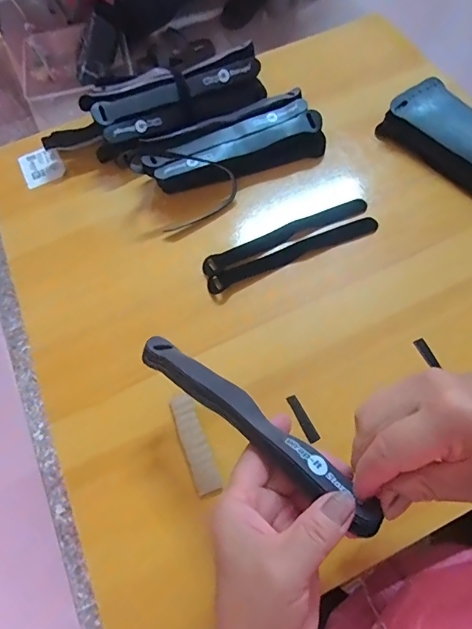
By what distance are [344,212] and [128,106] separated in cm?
27.5

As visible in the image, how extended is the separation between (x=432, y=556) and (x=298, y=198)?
0.379 m

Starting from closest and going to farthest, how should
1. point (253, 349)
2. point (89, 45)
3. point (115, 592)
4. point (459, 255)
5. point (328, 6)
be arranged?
point (115, 592) → point (253, 349) → point (459, 255) → point (89, 45) → point (328, 6)

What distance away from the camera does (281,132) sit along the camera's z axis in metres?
0.477

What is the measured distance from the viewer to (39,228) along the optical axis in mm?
458

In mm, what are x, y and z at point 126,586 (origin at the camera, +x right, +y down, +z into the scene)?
(-85, 211, 324)

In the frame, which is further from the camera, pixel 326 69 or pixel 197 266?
pixel 326 69

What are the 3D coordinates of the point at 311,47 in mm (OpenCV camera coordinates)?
(96, -340, 531)

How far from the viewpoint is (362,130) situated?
530 millimetres

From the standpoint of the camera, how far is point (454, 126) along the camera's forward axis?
47.0 centimetres

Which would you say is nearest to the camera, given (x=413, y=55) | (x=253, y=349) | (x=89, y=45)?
(x=253, y=349)

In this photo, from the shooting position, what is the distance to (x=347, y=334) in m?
0.400

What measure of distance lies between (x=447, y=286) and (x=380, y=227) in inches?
3.66

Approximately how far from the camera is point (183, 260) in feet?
1.492

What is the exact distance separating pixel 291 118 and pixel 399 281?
223 mm

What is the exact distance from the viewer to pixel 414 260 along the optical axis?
17.34 inches

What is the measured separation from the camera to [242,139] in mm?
461

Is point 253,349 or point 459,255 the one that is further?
point 459,255

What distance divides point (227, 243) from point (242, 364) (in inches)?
5.56

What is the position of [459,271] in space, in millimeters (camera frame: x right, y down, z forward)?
(234, -45, 437)

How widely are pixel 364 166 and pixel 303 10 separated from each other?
143.5cm

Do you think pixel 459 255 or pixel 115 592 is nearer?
pixel 115 592

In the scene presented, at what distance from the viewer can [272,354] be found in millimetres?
395
